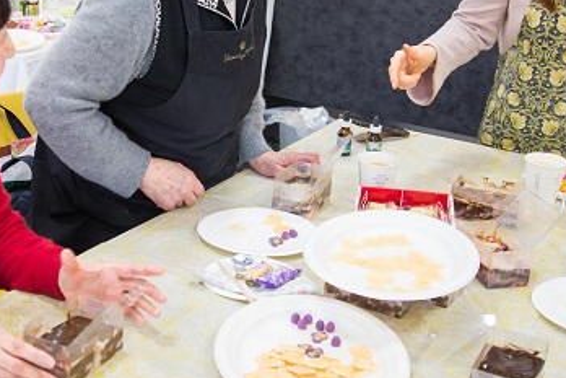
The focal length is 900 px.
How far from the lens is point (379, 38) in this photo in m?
4.73

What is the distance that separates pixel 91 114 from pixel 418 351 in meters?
0.79

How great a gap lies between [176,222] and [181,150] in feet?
0.61

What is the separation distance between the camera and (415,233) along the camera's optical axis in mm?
1720

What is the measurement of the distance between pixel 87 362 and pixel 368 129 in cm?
127

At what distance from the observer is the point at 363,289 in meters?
1.50

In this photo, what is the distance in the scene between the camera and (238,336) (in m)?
1.40

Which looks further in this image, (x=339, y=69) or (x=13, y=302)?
(x=339, y=69)

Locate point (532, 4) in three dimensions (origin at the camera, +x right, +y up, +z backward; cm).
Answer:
(64, 47, -230)

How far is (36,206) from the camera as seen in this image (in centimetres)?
208

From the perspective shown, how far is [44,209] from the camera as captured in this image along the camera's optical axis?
2057mm

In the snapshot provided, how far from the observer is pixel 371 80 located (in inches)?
192

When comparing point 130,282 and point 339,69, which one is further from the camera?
point 339,69

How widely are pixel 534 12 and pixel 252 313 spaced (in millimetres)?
1260

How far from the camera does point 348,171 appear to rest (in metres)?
2.14

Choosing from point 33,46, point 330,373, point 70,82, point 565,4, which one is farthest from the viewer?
point 33,46

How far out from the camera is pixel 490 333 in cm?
135

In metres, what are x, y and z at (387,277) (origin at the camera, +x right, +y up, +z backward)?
(0.18, -0.15, -1.56)

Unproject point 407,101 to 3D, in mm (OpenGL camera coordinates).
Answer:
(671, 470, -4863)

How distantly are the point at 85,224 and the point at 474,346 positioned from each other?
0.96 m

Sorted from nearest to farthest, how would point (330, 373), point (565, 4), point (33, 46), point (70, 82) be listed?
point (330, 373)
point (70, 82)
point (565, 4)
point (33, 46)

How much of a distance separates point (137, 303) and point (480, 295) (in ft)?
2.03

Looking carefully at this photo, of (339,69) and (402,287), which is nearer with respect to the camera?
(402,287)
